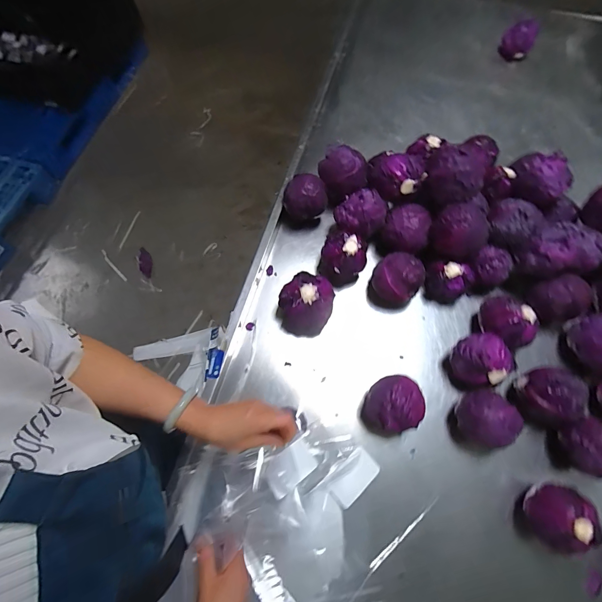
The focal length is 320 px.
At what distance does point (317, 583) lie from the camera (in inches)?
20.95

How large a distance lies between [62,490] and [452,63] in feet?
4.723

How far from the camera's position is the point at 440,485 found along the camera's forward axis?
2.002ft

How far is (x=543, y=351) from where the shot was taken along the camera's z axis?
75.1cm

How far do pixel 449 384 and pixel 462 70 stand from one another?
1.056 meters

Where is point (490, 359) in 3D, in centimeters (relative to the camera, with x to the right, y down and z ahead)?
(36.2, 11.2, 60.1)

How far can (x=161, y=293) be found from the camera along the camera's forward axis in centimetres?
166.2

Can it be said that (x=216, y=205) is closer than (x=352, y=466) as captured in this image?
No

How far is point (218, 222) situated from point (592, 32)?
185.5cm

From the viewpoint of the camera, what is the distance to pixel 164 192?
6.281 feet

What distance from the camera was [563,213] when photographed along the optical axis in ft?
2.513

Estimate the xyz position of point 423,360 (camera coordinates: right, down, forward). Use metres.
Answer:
(0.278, 0.135, 0.710)

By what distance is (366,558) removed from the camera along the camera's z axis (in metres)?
0.556

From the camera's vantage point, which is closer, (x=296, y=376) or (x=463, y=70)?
(x=296, y=376)

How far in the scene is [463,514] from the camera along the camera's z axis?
0.588 m

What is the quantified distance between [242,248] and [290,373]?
1.149 metres

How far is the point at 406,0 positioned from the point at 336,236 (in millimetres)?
1087

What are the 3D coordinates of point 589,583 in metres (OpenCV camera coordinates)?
(0.515, 0.505, 0.551)

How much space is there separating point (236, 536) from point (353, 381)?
0.354 m

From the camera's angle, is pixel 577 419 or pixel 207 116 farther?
pixel 207 116

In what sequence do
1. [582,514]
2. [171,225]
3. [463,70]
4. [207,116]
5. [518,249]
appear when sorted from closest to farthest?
[582,514] < [518,249] < [463,70] < [171,225] < [207,116]

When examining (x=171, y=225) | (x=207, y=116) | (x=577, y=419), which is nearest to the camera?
(x=577, y=419)

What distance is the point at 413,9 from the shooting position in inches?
45.32
